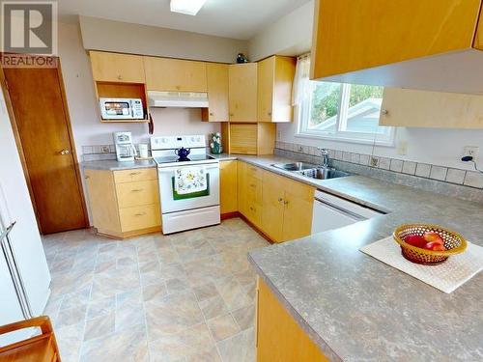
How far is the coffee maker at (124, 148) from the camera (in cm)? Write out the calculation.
Endpoints: (122, 131), (126, 161)
Real size ≈ 36.5 cm
Size in the image = √((126 - 122)² + (161 - 131)²) = 30 px
Focal length ≈ 240 px
Depth = focal length · real size / size in the image = 240 · 36.5 / 30 = 292.0 cm
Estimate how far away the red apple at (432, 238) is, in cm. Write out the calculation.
Endpoints: (423, 236), (442, 238)
Real size ≈ 6.9 cm
Size in the image = √((442 - 423)² + (238 - 236)²) = 19 px
Depth = focal length · real size / size in the image = 240 · 6.9 / 19 = 87.2 cm
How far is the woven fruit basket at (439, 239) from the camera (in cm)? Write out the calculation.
Endpoints: (393, 237), (467, 244)
Real size ≈ 26.2 cm
Size in the image = √((467 - 393)² + (244 - 237)²) = 74 px
Depth = focal length · real size / size in the image = 240 · 26.2 / 74 = 85.0 cm
